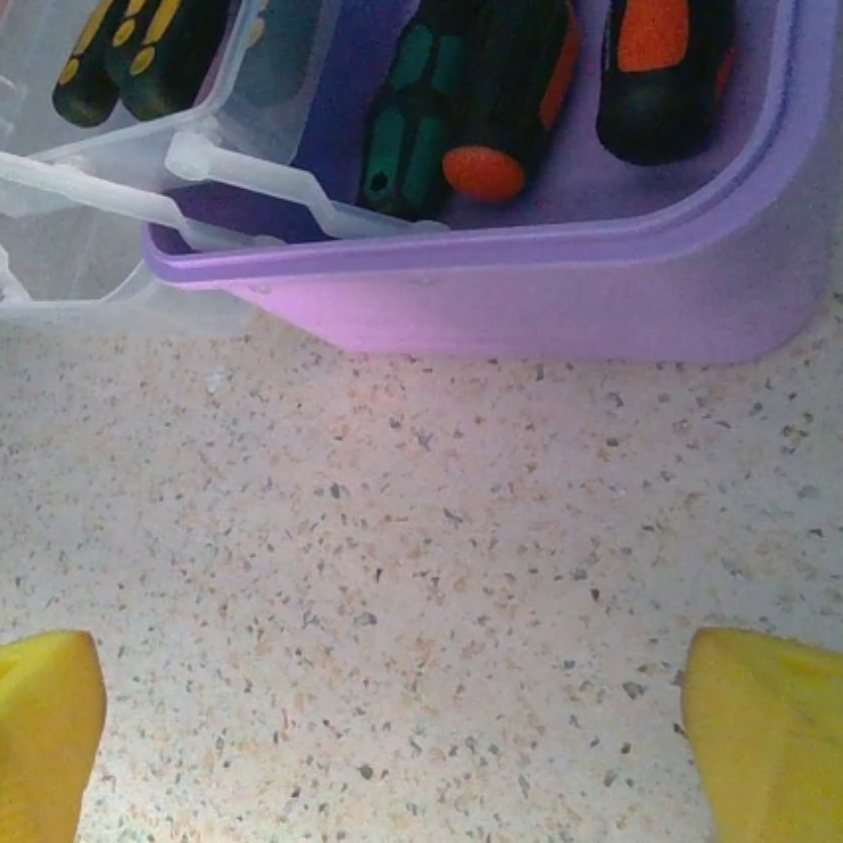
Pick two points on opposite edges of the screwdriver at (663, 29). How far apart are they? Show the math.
True size ≈ 3.0 cm
Endpoints: (607, 25), (734, 36)
Apparent size = √((734 - 607)² + (36 - 25)²) = 127 px
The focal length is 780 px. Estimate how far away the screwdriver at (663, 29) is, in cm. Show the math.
Depth = focal length · true size / apparent size = 780 · 3.0 / 127 = 18.4 cm
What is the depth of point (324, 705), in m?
0.204
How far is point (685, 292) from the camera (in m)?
0.132
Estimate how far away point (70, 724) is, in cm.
8.5
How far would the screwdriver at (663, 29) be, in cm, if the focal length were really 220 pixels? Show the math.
Depth = focal length · true size / apparent size = 220 · 3.0 / 127 = 5.2 cm
